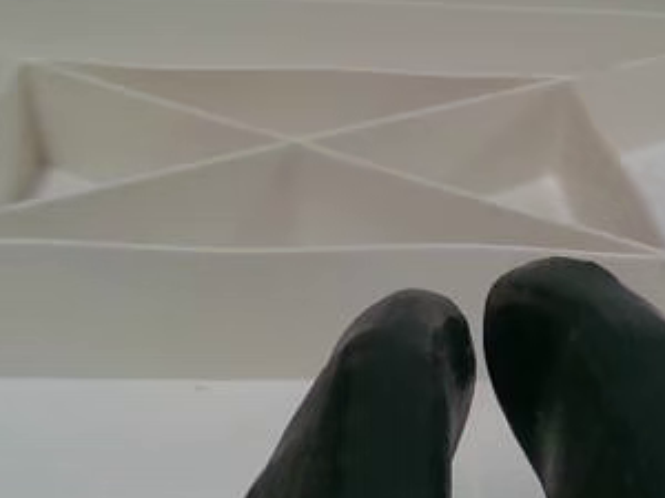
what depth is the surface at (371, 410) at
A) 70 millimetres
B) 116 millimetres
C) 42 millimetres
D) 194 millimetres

A) 70 millimetres

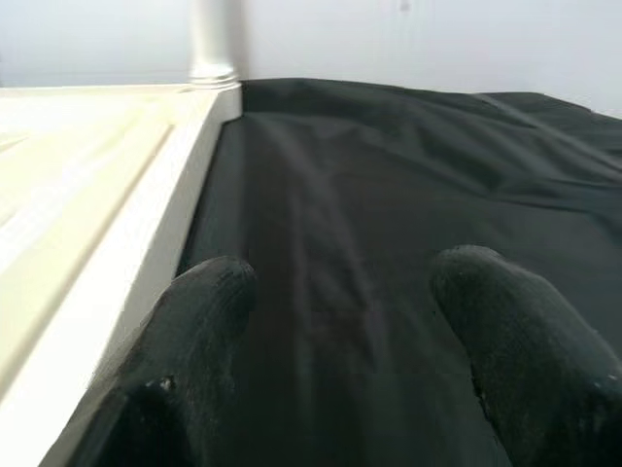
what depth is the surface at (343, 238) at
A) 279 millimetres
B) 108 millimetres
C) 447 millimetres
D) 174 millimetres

A) 279 millimetres

